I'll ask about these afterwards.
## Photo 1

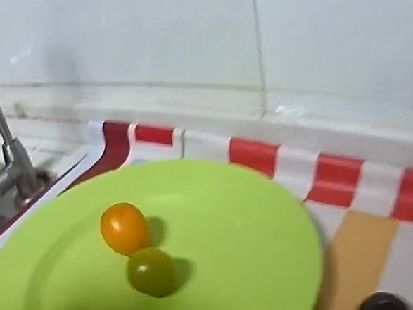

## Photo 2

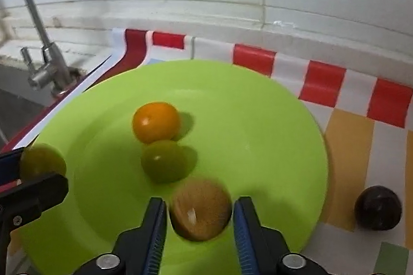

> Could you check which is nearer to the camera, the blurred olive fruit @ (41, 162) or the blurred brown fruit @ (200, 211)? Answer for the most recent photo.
The blurred brown fruit
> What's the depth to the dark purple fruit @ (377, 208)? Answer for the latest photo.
0.140 m
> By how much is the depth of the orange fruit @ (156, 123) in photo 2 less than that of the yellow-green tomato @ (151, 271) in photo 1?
0.038 m
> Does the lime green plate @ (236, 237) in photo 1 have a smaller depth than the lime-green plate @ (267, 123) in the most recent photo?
No
